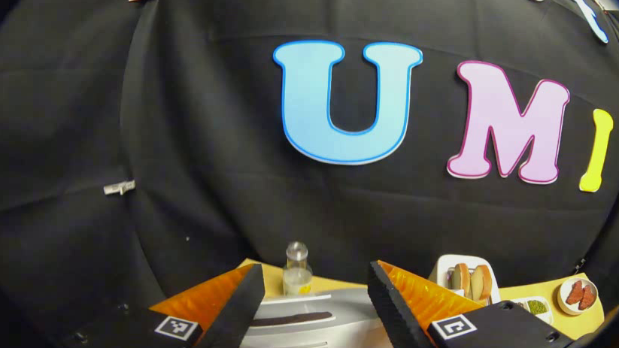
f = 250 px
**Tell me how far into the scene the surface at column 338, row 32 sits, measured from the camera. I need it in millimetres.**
431 millimetres

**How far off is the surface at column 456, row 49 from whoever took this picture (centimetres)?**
38.3 centimetres

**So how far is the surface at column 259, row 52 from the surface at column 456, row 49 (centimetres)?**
44.8 centimetres

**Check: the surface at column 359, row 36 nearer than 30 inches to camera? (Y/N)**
Y

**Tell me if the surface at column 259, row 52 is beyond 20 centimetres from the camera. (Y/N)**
Y

